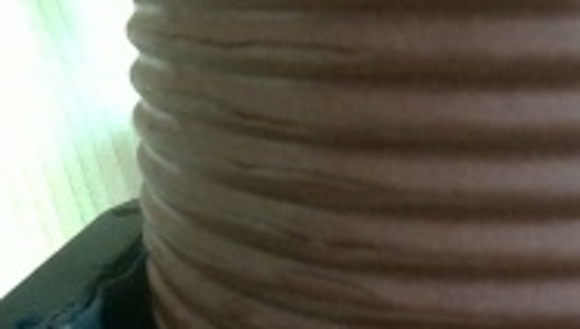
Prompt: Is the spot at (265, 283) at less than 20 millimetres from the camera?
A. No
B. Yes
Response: A

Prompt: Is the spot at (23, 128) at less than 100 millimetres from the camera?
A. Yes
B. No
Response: B

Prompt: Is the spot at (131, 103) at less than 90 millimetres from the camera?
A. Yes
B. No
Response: B

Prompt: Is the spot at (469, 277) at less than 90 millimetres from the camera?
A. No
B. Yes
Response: B

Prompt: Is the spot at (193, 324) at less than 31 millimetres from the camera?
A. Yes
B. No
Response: B

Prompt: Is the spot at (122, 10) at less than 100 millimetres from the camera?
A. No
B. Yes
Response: A

